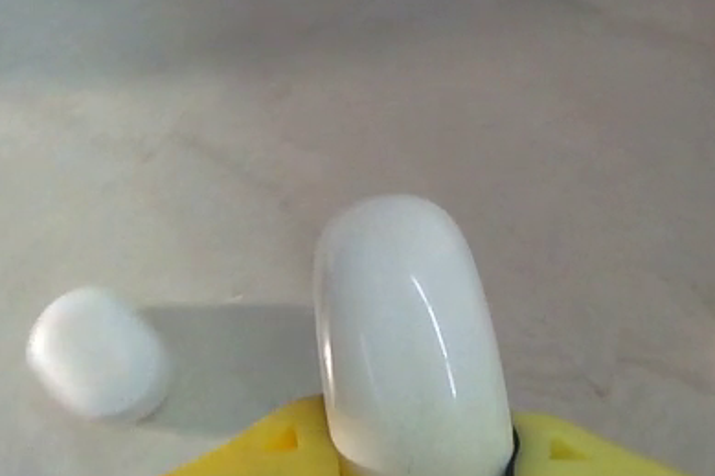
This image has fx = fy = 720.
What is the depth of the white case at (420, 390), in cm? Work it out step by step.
Actual size ≈ 2.0 cm
Endpoints: (324, 411), (502, 374)
Size in pixels = sqrt((502 - 324)^2 + (411 - 374)^2) = 182 px
Depth = focal length * actual size / size in pixels = 720 * 2.0 / 182 = 7.9 cm
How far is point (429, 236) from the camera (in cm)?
8.6
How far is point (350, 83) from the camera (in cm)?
36.7
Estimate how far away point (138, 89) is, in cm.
37.2
